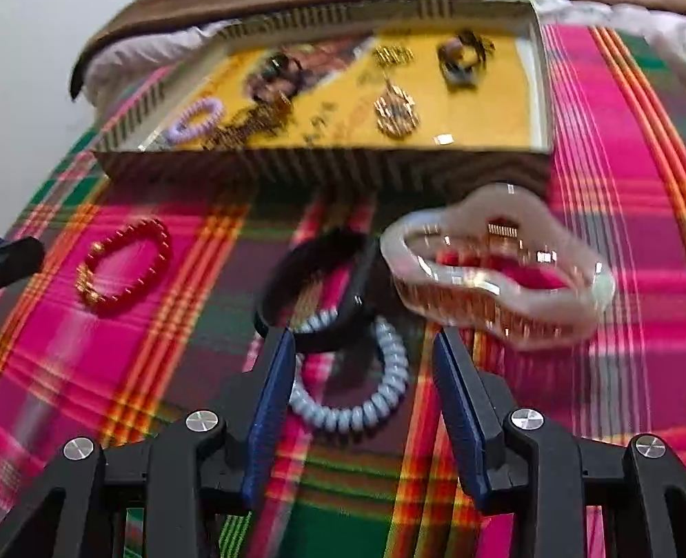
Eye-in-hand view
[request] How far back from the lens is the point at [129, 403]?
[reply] About 7.2 in from the camera.
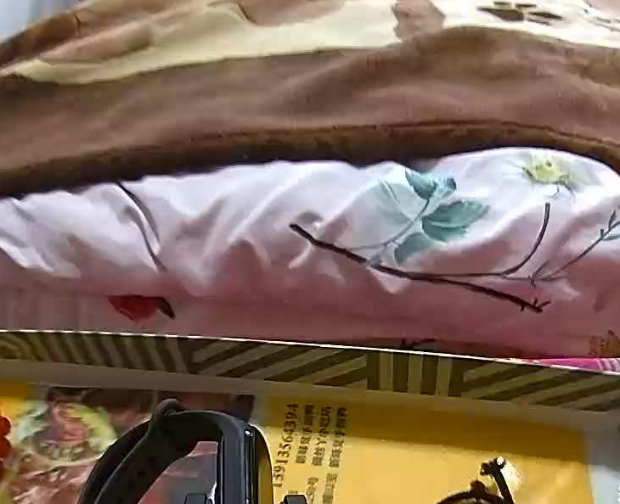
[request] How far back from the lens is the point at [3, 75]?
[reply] About 23.9 in from the camera.
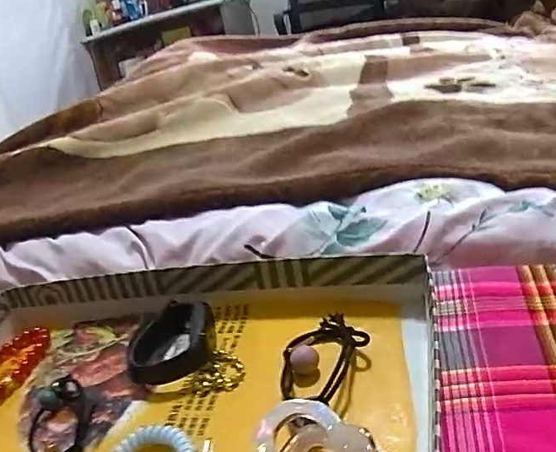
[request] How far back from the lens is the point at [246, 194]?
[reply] About 24.1 in from the camera.
